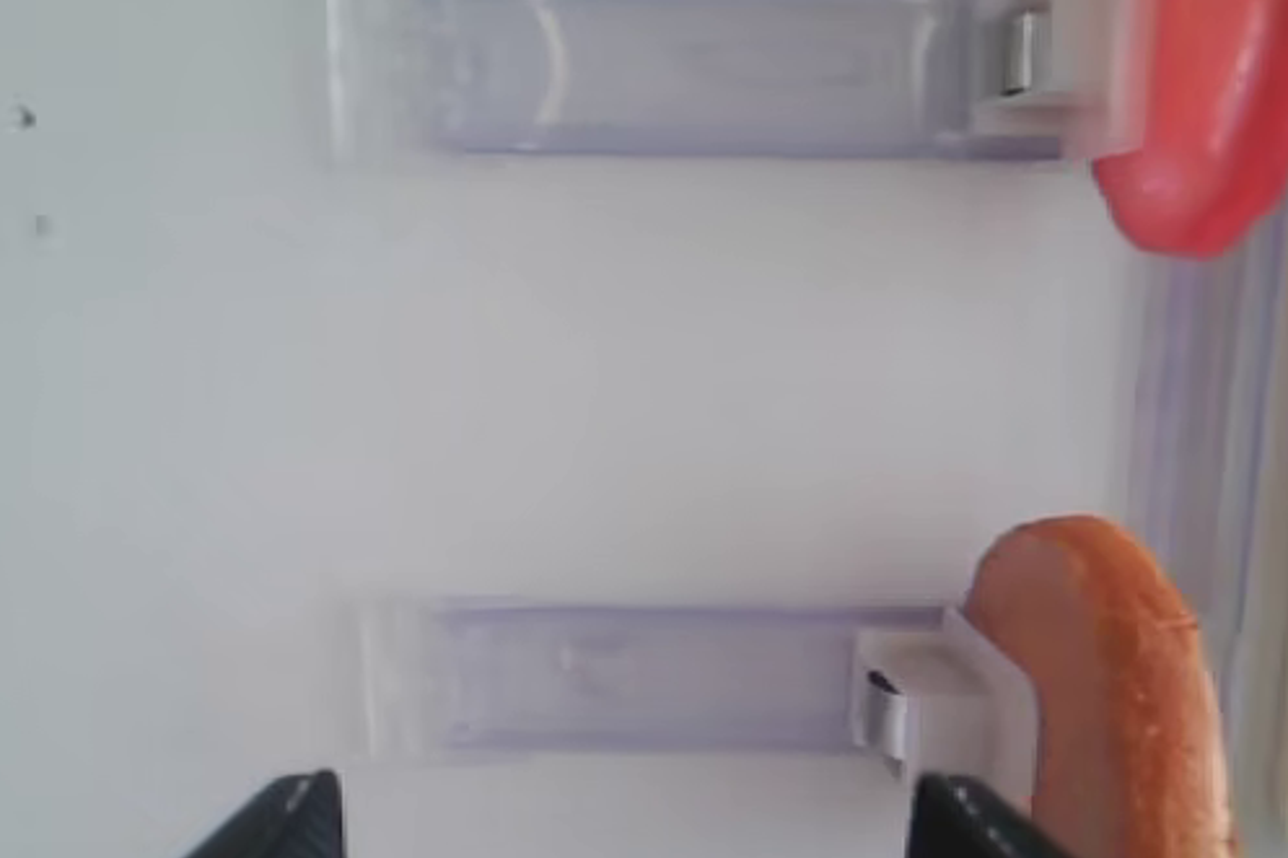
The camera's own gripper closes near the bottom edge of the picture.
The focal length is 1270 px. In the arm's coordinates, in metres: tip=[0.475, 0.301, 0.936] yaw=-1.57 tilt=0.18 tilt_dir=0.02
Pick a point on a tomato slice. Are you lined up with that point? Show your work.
Tomato slice: pixel (1253, 37)
Going straight down, the gripper lands at: (619, 522)
Offset right in the picture ≈ 0.098 m
Offset up in the picture ≈ 0.088 m
Picture right, in the arm's axes = (cos(yaw), sin(yaw)) = (cos(-1.57), sin(-1.57)) = (0.001, -1.000)
Picture up, in the arm's axes = (-sin(yaw), cos(yaw)) = (1.000, 0.001)
Move = offset right * picture right + offset up * picture up = 0.098 * (0.001, -1.000) + 0.088 * (1.000, 0.001) = (0.088, -0.098) m
Goal = tip + move = (0.475, 0.301) + (0.088, -0.098) = (0.563, 0.203) m
Distance to move = sqrt(0.088^2 + (-0.098)^2) = 0.132 m
Lined up (within 0.02 m)? 0.132 >= 0.02, so no
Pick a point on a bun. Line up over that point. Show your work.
Bun: pixel (1069, 594)
Going straight down, the gripper lands at: (619, 522)
Offset right in the picture ≈ 0.071 m
Offset up in the picture ≈ 0.002 m
Picture right, in the arm's axes = (cos(yaw), sin(yaw)) = (cos(-1.57), sin(-1.57)) = (0.001, -1.000)
Picture up, in the arm's axes = (-sin(yaw), cos(yaw)) = (1.000, 0.001)
Move = offset right * picture right + offset up * picture up = 0.071 * (0.001, -1.000) + 0.002 * (1.000, 0.001) = (0.002, -0.071) m
Goal = tip + move = (0.475, 0.301) + (0.002, -0.071) = (0.477, 0.230) m
Distance to move = sqrt(0.002^2 + (-0.071)^2) = 0.071 m
Lined up before moving (within 0.02 m)? 0.071 >= 0.02, so no
